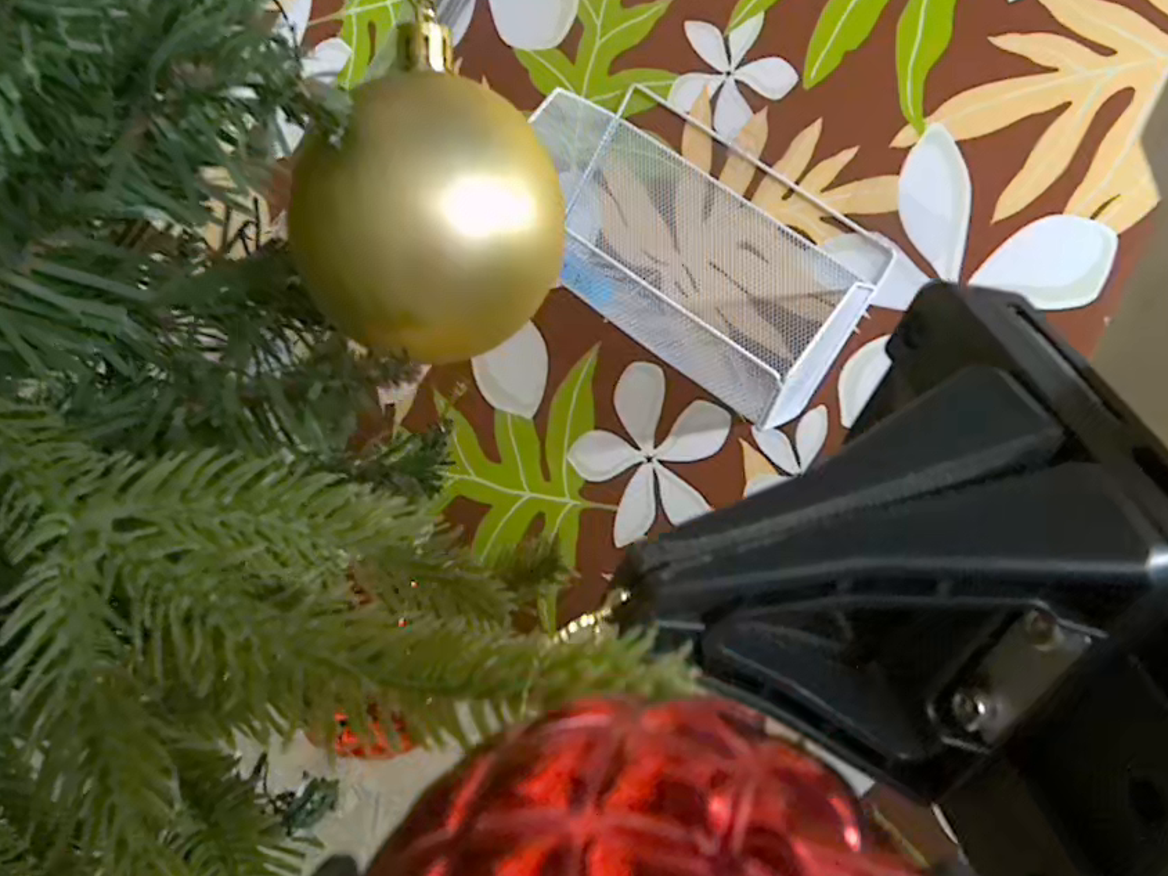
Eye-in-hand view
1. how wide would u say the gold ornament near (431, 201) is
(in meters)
Probably around 0.053 meters.
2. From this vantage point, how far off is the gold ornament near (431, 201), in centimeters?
Its depth is about 17.7 centimeters.
